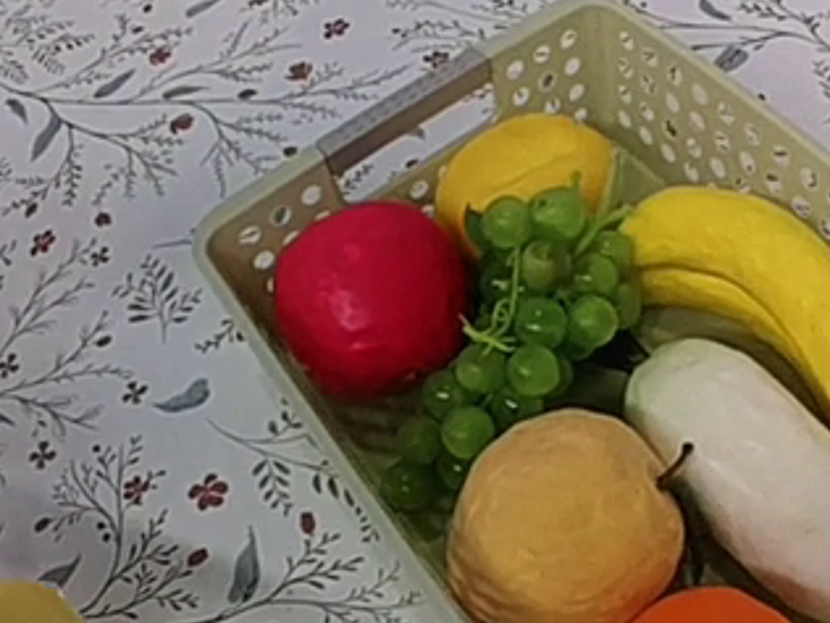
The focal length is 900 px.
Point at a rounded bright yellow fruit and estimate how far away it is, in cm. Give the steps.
Pixel: (534, 153)
Edges: (437, 201), (609, 143)
Apparent size = √((609 − 437)² + (201 − 143)²) = 182 px
Real size ≈ 7.6 cm
Distance from the camera = focal length × real size ÷ apparent size = 900 × 7.6 ÷ 182 = 37.6 cm
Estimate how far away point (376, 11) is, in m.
0.510
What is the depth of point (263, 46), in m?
0.519
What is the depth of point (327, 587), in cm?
34.5
